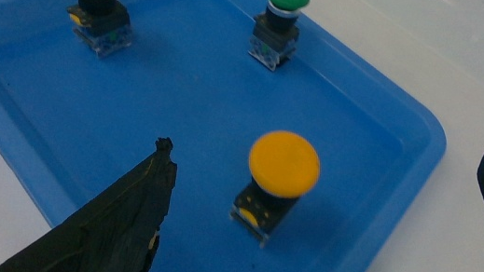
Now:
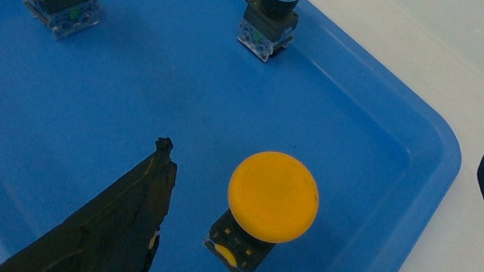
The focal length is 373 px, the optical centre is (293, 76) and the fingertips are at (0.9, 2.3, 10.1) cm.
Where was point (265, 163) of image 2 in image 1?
[276, 139]
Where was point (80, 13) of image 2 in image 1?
[117, 36]
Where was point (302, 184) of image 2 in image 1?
[306, 155]
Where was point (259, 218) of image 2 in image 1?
[274, 178]
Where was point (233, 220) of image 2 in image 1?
[254, 184]
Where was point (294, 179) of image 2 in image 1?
[299, 150]
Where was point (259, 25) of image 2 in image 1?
[267, 39]
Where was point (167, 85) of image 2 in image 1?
[190, 92]
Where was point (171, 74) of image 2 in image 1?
[193, 83]
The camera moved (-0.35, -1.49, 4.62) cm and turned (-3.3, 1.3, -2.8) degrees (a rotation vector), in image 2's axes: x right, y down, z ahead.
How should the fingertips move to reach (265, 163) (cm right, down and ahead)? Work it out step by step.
Match in image 1: (276, 139)
Lens distortion: small
With the camera's turn undone = (276, 139) rotated by (3.3, -1.3, 2.8) degrees = (265, 116)
Disparity in y = 116 - 163 = -47 px
Pixels from centre = 116 - 76 = 40 px
Depth = (focal length · move down - pixels from centre · move ahead) / disparity = (373 · (-1.49) - 40 · 4.62) / (-47) = (-555.77 - 184.8) / (-47) = -740.57 / (-47) = 15.8 cm
Right of the camera = (x - centre x) · depth / focal length = (265 - 293) · 15.8 / 373 = -1.2 cm
Down from the camera = (y - centre y) · depth / focal length = (163 - 76) · 15.8 / 373 = 3.7 cm
From the fingertips = (right, down, depth) - fingertips = (-1.2, 3.7, 15.8) - (0.9, 2.3, 10.1) = (-2.1, 1.4, 5.7) cm
Would the fingertips close on that exact spot? no
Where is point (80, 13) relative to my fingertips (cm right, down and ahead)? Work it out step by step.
Match in image 1: (117, 36)
Lens distortion: small
With the camera's turn undone = (117, 36) rotated by (3.3, -1.3, 2.8) degrees = (108, 5)
Disparity in x = 108 - 80 = 28 px
Pixels from centre = 108 - 293 = -185 px
Depth = (focal length · move right - pixels from centre · move ahead) / disparity = (373 · (-0.35) - (-185) · 4.62) / 28 = (-130.55 - (-854.7)) / 28 = 724.15 / 28 = 25.9 cm
Right of the camera ≈ -14.9 cm
Down from the camera ≈ -4.5 cm
From the fingertips = (right, down, depth) - fingertips = (-14.9, -4.5, 25.9) - (0.9, 2.3, 10.1) = (-15.8, -6.8, 15.8) cm
Would the fingertips close on that exact spot? no
